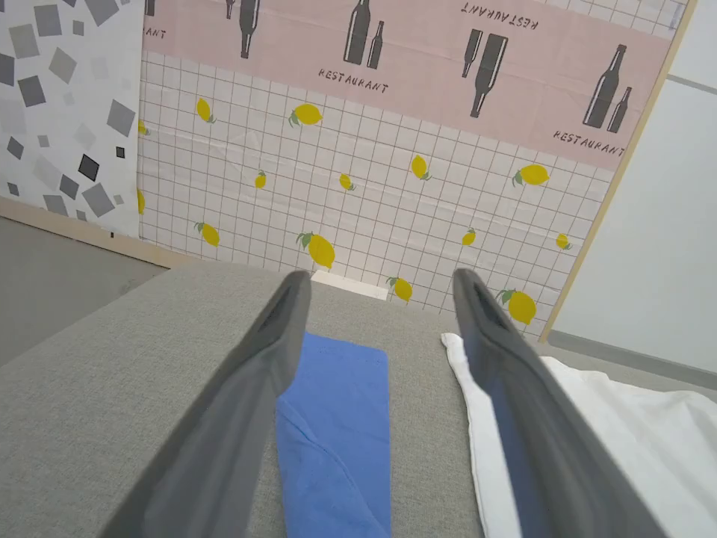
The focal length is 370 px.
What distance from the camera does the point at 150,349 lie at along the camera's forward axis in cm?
36.1

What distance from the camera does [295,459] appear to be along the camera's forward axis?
0.915ft

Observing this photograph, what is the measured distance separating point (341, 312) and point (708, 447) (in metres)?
0.431

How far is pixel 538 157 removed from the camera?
2.885 feet

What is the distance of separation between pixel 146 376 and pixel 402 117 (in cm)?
79.9

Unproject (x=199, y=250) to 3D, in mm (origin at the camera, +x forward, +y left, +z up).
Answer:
(1153, 495, 58)

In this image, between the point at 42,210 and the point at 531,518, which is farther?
the point at 42,210

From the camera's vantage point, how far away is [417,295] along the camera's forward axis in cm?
107.4

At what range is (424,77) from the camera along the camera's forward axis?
2.808ft

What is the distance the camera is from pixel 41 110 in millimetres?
1055

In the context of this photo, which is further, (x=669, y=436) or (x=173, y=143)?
(x=173, y=143)

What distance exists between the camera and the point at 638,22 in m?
0.746

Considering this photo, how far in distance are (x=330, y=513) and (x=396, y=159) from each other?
0.833 metres

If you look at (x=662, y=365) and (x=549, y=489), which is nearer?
(x=549, y=489)

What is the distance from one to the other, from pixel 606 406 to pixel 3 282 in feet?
4.559

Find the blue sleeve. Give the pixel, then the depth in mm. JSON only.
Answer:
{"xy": [342, 418], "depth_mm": 322}

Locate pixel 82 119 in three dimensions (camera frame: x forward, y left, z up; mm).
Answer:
(1043, 797, 430)

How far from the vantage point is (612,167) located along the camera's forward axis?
858 mm
